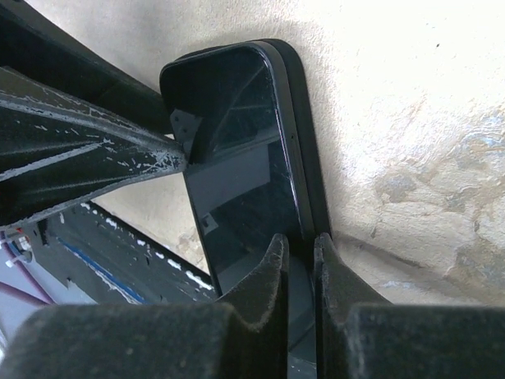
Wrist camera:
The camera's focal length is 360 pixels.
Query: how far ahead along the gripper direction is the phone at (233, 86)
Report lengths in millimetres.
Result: 41 millimetres.
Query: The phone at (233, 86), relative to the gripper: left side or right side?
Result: Left.
